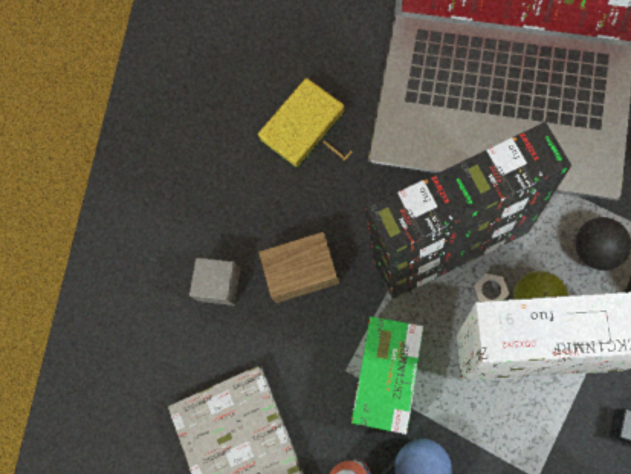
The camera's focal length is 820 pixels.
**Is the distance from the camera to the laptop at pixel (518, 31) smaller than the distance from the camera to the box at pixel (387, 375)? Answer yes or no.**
no

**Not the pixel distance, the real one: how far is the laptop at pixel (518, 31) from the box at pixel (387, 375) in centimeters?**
50.9 centimeters

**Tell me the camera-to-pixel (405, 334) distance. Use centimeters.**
97.5 centimeters

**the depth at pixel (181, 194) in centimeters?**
112.3 centimeters

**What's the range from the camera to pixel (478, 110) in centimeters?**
109.2 centimeters

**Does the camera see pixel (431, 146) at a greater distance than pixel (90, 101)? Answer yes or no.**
no

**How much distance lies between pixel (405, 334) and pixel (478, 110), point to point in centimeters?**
32.9 centimeters

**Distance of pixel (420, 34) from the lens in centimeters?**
112.6 centimeters

